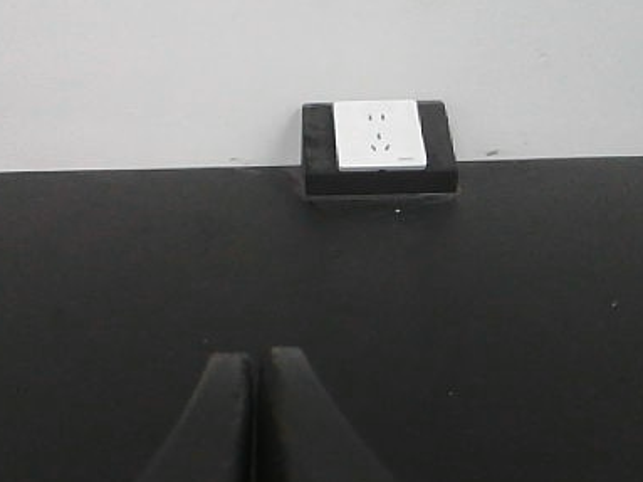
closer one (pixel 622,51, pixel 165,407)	pixel 165,407
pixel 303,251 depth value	67 centimetres
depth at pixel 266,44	82 centimetres
